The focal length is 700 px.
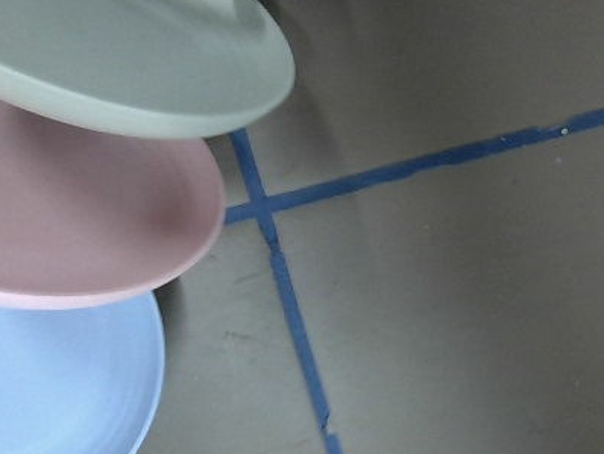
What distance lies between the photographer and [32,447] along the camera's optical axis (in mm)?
419

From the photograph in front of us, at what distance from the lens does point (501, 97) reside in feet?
1.413

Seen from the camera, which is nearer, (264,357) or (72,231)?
(72,231)

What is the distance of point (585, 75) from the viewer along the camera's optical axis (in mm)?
429

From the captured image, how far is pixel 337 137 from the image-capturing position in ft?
1.420

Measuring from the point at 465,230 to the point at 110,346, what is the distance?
9.03 inches

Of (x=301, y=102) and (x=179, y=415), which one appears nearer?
(x=301, y=102)

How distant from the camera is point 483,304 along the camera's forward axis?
0.454 metres

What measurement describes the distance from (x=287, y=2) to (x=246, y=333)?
204 millimetres

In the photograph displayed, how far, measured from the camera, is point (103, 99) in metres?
0.256

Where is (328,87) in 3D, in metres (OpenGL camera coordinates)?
(0.016, 0.083, -0.427)

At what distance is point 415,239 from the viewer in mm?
445

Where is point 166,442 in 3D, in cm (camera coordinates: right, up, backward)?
(-9.0, -14.4, -46.6)

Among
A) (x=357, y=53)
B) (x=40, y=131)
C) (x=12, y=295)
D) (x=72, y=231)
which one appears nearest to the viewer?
(x=12, y=295)

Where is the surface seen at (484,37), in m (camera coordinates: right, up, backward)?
(0.109, 0.113, -0.424)

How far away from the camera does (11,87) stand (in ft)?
0.800

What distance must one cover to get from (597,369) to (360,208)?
19.7 centimetres

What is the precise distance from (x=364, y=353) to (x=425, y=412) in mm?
60

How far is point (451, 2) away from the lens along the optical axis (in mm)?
420

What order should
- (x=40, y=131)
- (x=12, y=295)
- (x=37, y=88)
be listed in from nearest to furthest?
(x=37, y=88)
(x=12, y=295)
(x=40, y=131)

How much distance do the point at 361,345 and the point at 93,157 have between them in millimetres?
207

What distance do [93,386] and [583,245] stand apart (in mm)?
319
